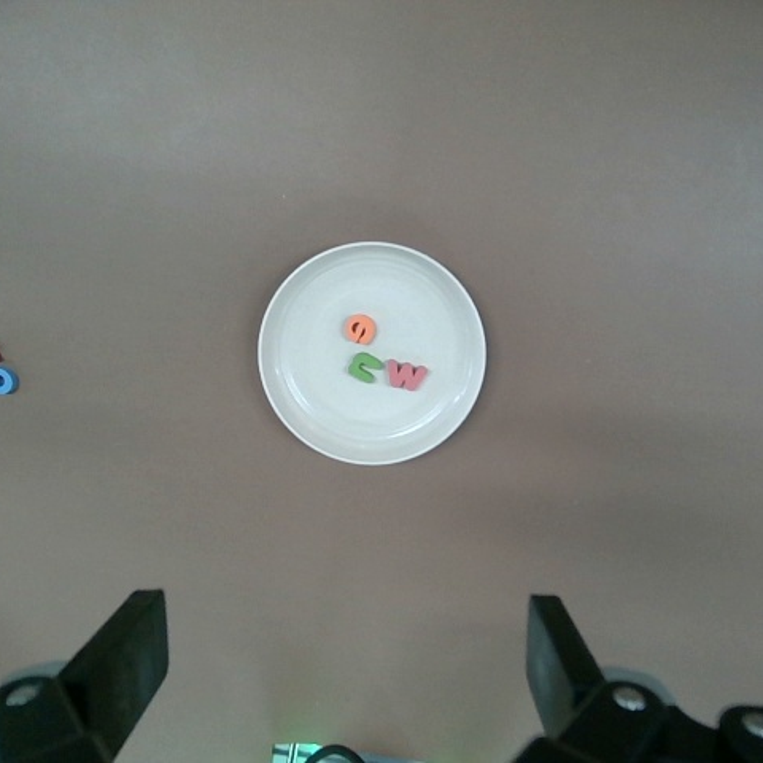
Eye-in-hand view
The side of the gripper that the beige plate at (312, 410) is on is the left.
In camera coordinates, the beige plate at (312, 410) has a depth of 56.7 centimeters.
